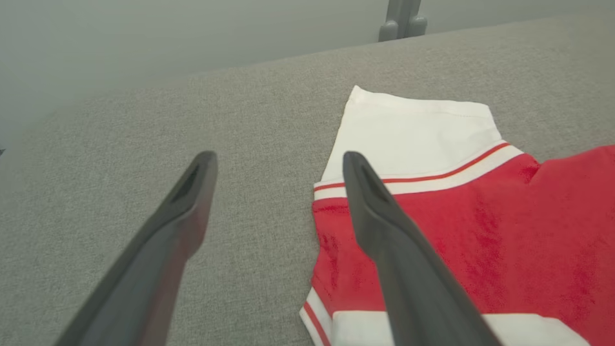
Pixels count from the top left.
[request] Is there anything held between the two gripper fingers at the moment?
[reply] No, the fingers are apart with nothing held between them.
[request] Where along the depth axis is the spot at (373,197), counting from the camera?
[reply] 8.7 cm
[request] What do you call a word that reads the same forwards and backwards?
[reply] A word that reads the same both ways is called a palindrome.
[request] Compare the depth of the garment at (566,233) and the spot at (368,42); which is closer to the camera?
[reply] the garment at (566,233)
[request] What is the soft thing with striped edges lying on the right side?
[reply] A piece of clothing or cloth
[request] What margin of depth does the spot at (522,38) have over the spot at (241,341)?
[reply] 21.2 cm
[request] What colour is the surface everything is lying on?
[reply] Grey
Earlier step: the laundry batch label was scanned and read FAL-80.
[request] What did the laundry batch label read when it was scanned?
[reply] The laundry batch label read FAL-80.
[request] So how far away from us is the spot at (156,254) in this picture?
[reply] 6.8 cm
